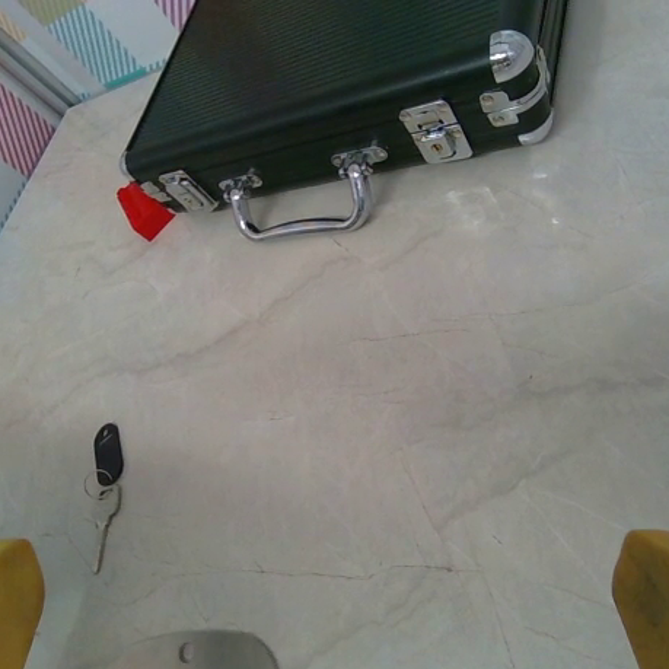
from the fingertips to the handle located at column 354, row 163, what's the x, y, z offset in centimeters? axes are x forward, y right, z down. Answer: (23.5, 2.0, -14.3)
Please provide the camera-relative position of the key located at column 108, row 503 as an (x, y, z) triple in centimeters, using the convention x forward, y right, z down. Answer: (36.4, -13.3, 9.7)
